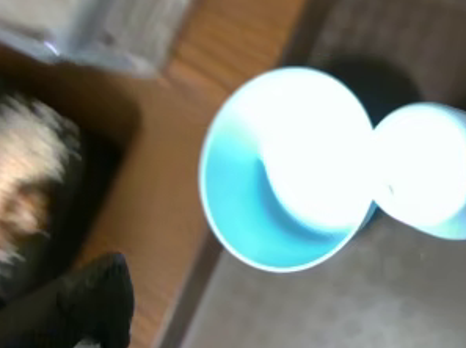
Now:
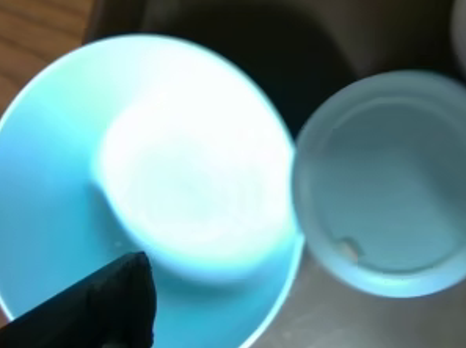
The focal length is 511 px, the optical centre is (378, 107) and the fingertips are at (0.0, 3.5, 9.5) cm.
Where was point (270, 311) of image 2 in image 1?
[345, 238]
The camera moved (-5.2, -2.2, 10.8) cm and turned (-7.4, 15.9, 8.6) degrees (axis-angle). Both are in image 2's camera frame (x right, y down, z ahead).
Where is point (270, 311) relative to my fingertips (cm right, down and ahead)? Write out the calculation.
In image 1: (345, 238)
Lens distortion: small
Without the rotation = (345, 238) rotated by (7.4, -15.9, -8.6) degrees = (215, 189)
Shift in y = 189 - 311 = -122 px
Pixels from centre = 189 - 107 = 82 px
Depth = (focal length * move down - pixels from centre * move ahead) / shift = (511 * (-2.2) - 82 * 10.8) / (-122) = (-1124.2 - 885.6) / (-122) = -2009.8 / (-122) = 16.5 cm
Right of the camera = (x - centre x) * depth / focal length = (270 - 378) * 16.5 / 511 = -3.5 cm
Down from the camera = (y - centre y) * depth / focal length = (311 - 107) * 16.5 / 511 = 6.6 cm
From the fingertips = (right, down, depth) - fingertips = (-3.5, 6.6, 16.5) - (0.0, 3.5, 9.5) = (-3.5, 3.1, 7.0) cm
Would the fingertips close on that exact spot? no
